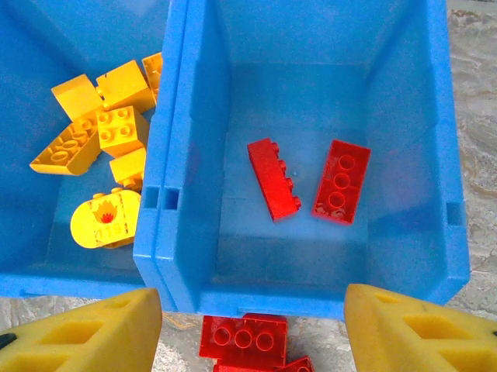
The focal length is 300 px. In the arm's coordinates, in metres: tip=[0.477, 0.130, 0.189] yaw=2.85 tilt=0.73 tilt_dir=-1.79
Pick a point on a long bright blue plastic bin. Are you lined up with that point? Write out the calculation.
Long bright blue plastic bin: pixel (303, 74)
Where the gripper would land if it went straight down: (264, 285)
Gap right in the image ≈ 0.042 m
Gap up in the image ≈ 0.191 m
Image right, in the arm's axes = (cos(yaw), sin(yaw)) = (cos(2.85), sin(2.85)) = (-0.958, 0.287)
Image up, in the arm's axes = (-sin(yaw), cos(yaw)) = (-0.287, -0.958)
Move = gap right · image right + gap up · image up = 0.042 · (-0.958, 0.287) + 0.191 · (-0.287, -0.958) = (-0.095, -0.171) m
Goal = tip + move = (0.477, 0.130) + (-0.095, -0.171) = (0.382, -0.041) m
Distance to move = √((-0.095)² + (-0.171)²) = 0.196 m
Lined up (within 0.02 m)? 0.196 ≥ 0.02, so no
